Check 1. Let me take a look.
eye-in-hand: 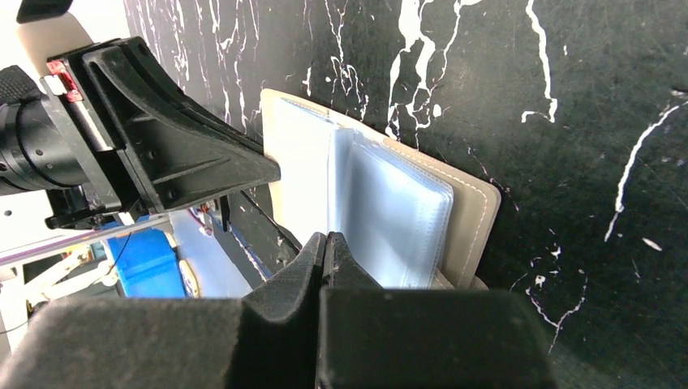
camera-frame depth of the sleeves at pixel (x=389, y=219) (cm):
15.6
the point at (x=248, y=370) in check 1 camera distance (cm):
4.4
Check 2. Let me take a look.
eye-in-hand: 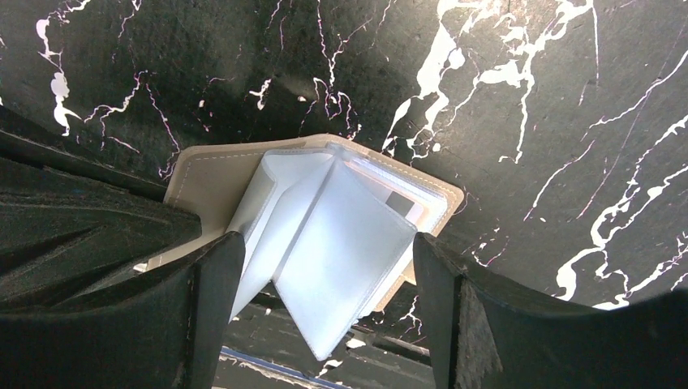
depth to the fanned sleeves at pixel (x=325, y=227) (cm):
18.7
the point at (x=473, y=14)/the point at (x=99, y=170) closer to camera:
point at (x=99, y=170)
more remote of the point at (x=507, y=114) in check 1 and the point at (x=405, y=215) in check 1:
point at (x=405, y=215) in check 1
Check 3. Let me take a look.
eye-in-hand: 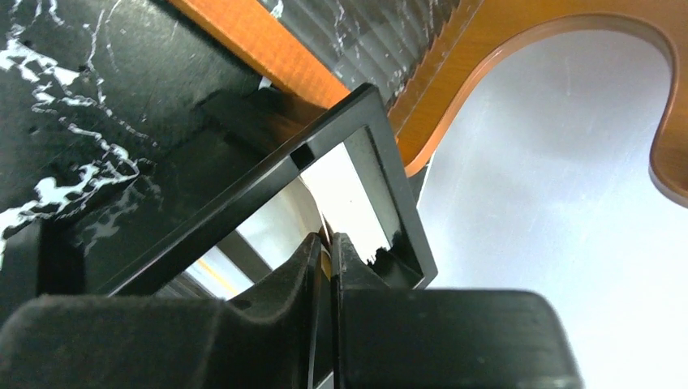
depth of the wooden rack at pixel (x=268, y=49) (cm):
15.2
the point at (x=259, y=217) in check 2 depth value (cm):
15.4
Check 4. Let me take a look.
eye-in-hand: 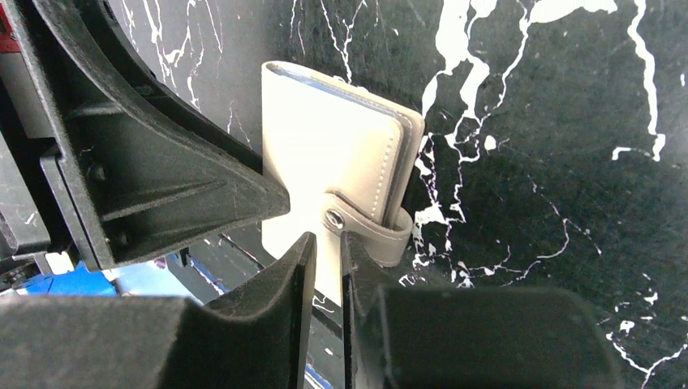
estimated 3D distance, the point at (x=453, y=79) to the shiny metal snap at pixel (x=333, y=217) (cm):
7.3
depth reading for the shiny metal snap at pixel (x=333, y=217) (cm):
15.3
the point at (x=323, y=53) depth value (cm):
14.9
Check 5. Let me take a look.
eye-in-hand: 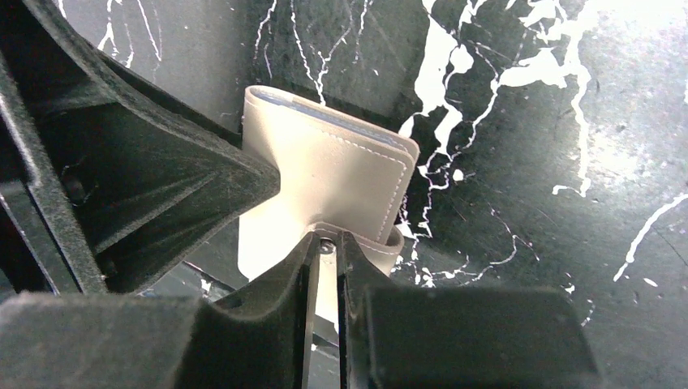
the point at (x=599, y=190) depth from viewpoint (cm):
12.1
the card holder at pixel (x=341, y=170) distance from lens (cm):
14.0
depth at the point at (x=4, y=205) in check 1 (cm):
33.9
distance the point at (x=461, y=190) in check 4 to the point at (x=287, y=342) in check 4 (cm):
8.3
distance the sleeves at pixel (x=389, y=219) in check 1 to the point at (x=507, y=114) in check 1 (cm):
6.4
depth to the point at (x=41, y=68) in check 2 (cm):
16.8
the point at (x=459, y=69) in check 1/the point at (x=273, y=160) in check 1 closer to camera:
point at (x=459, y=69) in check 1
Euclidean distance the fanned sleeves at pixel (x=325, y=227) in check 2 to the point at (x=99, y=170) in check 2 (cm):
10.5
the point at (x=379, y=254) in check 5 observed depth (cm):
15.0
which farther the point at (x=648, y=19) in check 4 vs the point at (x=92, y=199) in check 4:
point at (x=92, y=199) in check 4
